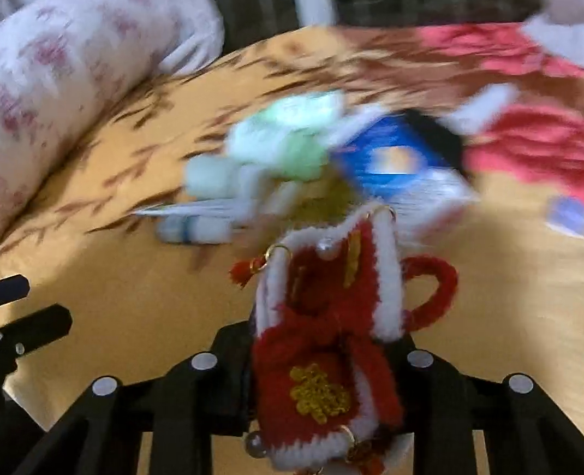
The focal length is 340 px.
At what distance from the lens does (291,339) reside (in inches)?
3.28

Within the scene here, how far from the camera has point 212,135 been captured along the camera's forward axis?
0.381 meters

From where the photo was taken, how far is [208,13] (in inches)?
22.56

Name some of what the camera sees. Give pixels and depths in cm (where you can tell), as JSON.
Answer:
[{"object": "long floral pillow", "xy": [27, 110]}, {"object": "yellow blanket", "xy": [501, 329], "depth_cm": 14.8}, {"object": "small blue packet", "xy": [570, 217], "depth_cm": 18.5}, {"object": "small bottle", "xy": [196, 229], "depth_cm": 25.5}]

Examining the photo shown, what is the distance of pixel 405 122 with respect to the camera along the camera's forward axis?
0.844ft

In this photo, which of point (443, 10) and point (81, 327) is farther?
point (443, 10)

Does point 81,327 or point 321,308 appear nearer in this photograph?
point 321,308

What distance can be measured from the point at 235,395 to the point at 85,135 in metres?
0.577

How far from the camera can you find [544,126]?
272 mm

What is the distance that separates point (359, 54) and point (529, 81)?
0.901 ft

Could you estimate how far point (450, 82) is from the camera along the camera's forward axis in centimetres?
37.7

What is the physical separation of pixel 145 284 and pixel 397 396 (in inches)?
8.00

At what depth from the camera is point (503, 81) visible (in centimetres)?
35.4

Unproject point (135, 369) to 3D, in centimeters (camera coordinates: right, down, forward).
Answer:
(-9.1, 7.7, 16.9)

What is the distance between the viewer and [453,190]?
0.188 metres

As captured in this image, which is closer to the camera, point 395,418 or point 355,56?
point 395,418

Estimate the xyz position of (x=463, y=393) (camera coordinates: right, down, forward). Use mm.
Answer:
(38, 36, 64)

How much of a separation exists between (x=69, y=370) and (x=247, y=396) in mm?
182
